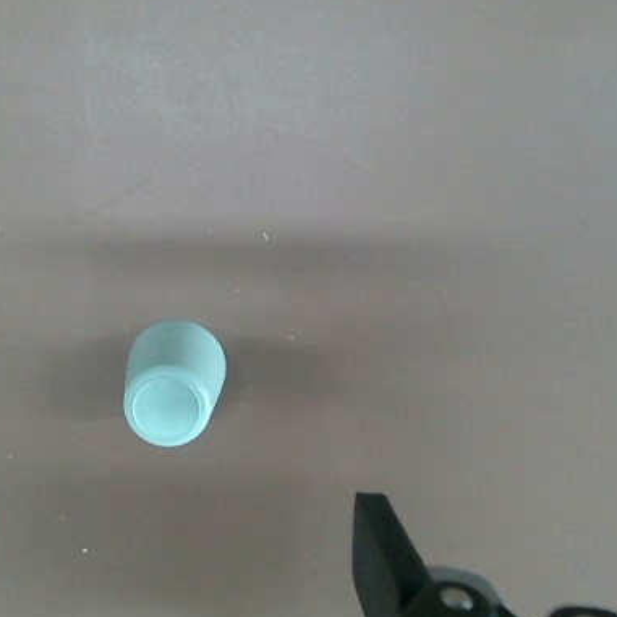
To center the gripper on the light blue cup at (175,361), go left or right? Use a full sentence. Compared with the jaws, the light blue cup at (175,361) is off to the left.
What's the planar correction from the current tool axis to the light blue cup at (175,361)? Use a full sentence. The alignment correction needed for the light blue cup at (175,361) in gripper coordinates is 0.015 m to the left and 0.024 m down.
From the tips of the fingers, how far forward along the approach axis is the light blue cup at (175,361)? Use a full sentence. Projected onto the approach axis, the distance from the fingertips to the light blue cup at (175,361) comes to 0.249 m.
